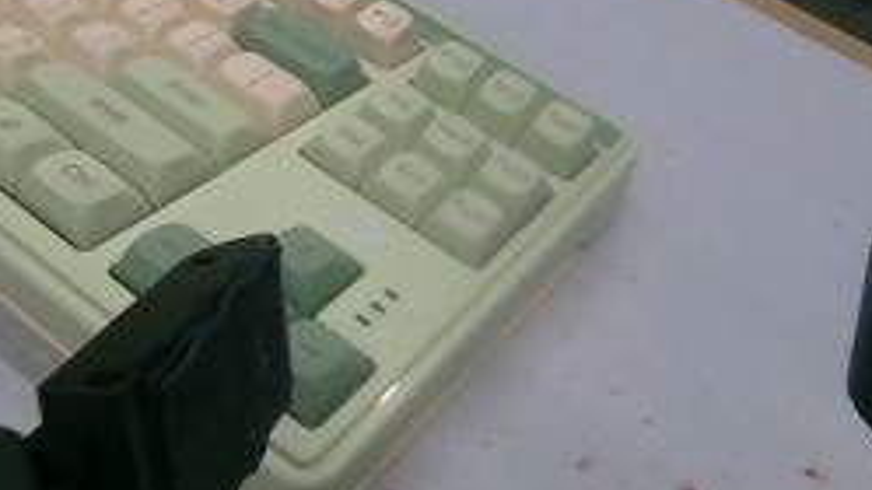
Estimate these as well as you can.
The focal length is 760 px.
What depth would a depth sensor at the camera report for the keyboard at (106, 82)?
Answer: 19.5 cm
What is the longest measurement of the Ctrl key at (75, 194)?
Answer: 2.3 cm
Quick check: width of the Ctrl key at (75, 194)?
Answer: 1.6 cm
